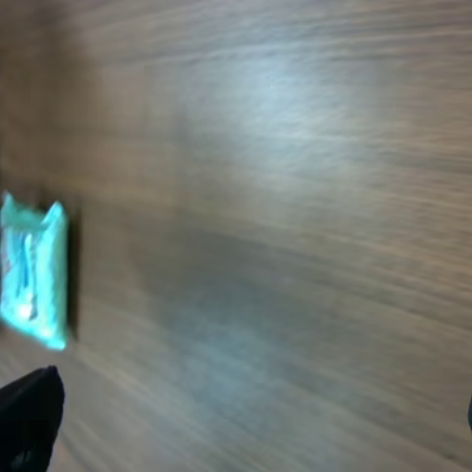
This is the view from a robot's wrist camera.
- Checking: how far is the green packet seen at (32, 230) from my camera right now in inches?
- around 14 inches
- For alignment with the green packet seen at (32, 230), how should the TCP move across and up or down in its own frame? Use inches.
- left by 8 inches, down by 3 inches
